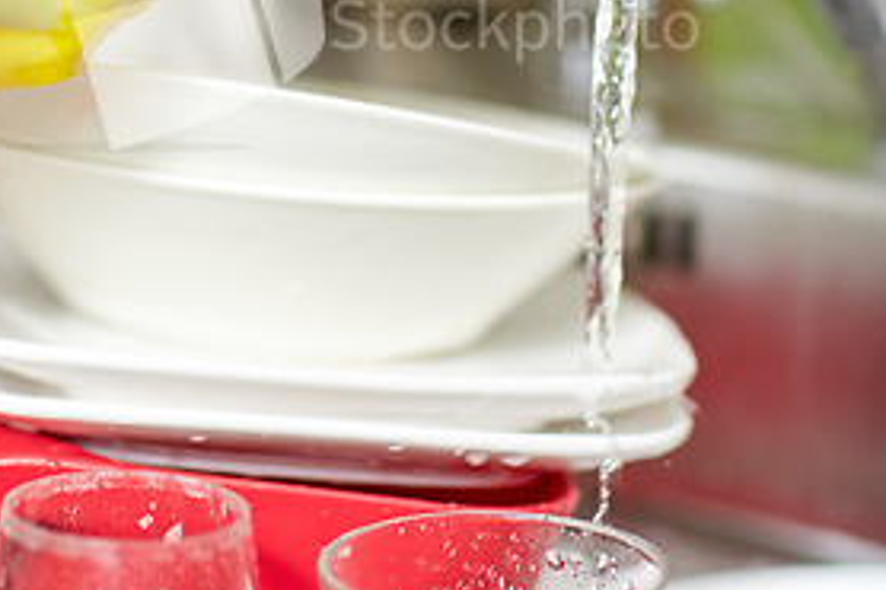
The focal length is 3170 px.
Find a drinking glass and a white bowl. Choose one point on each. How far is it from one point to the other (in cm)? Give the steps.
Drinking glass: pixel (486, 585), depth ≈ 74.1 cm
White bowl: pixel (282, 224), depth ≈ 80.9 cm
Gap in the image plane ≈ 9.2 cm
Depth gap = 80.9 - 74.1 = 6.8 cm
Total distance = sqrt(gap in the image plane^2 + depth gap^2) = sqrt(9.2^2 + 6.8^2) = 11.4 cm
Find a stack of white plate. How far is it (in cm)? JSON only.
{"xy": [329, 285], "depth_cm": 81.9}
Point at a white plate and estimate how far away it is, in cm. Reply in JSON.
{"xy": [259, 425], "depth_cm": 78.5}
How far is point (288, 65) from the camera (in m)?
0.816
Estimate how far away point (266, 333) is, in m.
0.824
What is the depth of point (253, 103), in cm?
80.5
